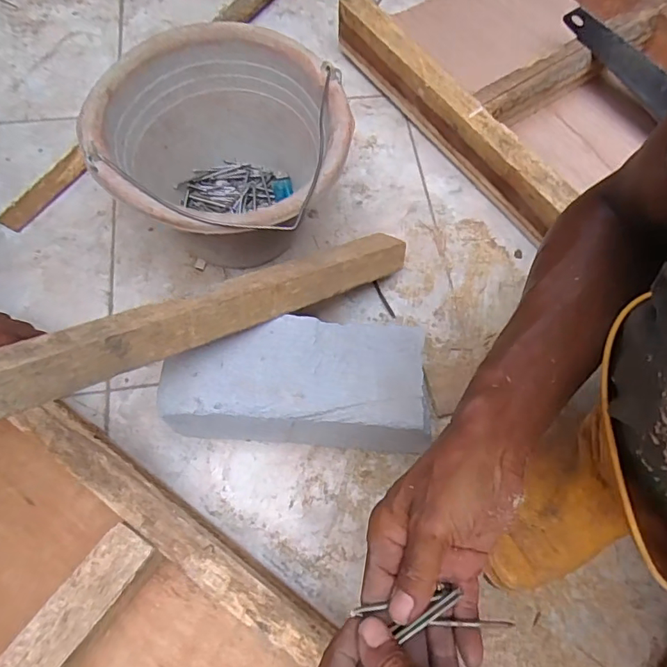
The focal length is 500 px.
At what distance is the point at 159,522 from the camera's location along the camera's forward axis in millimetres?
421

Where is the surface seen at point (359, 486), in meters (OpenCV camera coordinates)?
(0.026, 0.155, 0.503)

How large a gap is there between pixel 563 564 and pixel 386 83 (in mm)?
625

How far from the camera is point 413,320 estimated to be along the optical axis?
58.1 cm

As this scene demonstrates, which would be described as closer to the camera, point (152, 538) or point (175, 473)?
point (152, 538)

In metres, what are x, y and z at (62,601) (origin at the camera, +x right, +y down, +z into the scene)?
(-0.212, 0.209, 0.387)

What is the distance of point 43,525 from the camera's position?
46.5 centimetres

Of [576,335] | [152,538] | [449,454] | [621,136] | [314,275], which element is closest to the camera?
[449,454]

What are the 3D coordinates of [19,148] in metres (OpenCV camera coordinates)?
(-0.418, -0.246, 0.659)

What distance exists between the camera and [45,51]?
0.744 meters

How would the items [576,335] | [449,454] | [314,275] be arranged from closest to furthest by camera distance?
[449,454], [576,335], [314,275]

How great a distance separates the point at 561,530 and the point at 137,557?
36.8 centimetres

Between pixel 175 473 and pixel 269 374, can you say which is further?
pixel 175 473

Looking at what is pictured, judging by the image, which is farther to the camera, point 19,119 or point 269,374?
point 19,119

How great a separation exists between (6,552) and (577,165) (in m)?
0.787

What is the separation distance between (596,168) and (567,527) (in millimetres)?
472

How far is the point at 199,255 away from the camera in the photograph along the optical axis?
1.954 feet

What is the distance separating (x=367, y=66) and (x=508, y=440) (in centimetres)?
61.4

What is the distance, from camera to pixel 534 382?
317mm

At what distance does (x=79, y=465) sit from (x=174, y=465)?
0.095 metres

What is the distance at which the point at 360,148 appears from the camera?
67.9 centimetres

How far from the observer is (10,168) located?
25.39 inches

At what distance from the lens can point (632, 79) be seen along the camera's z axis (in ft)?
2.165
